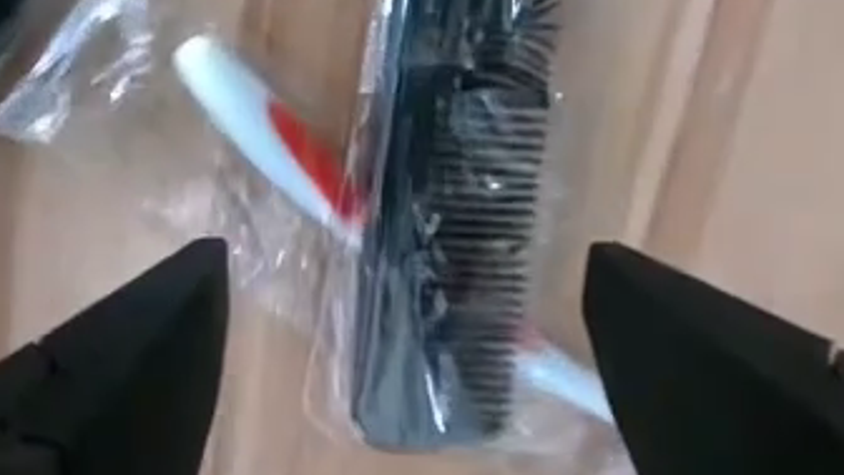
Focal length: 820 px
Should the gripper move to the right or to the left in order to pull away from the toothbrush at pixel <267, 144>? Answer in JSON.
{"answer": "right"}

Find the wrapped black comb at pixel <458, 94> in the image. Is the toothbrush at pixel <267, 144> to the right or left of it? Answer in JSON.
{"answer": "left"}

What's the vertical direction in the image for the gripper to retreat from the wrapped black comb at pixel <458, 94>? Answer in JSON.
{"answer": "down"}

robot gripper, avoid the toothbrush at pixel <267, 144>: which vertical image direction? Answer in JSON.
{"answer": "down"}

